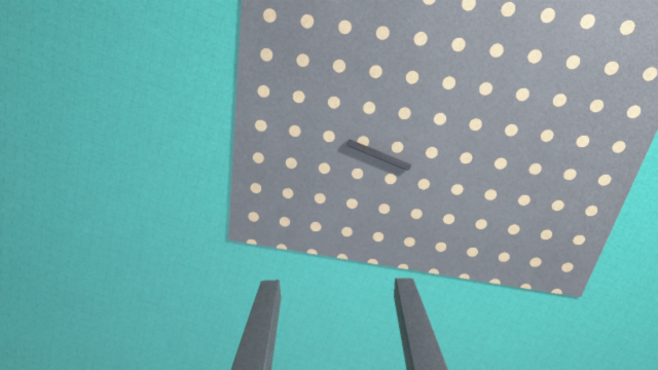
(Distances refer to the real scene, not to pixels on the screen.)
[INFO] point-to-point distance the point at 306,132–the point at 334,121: 2.7 cm
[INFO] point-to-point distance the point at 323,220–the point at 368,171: 6.7 cm
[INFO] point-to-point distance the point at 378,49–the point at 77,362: 50.5 cm
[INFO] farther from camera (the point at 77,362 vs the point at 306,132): The point at 77,362
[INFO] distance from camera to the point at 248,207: 41.7 cm
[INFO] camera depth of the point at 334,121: 37.8 cm
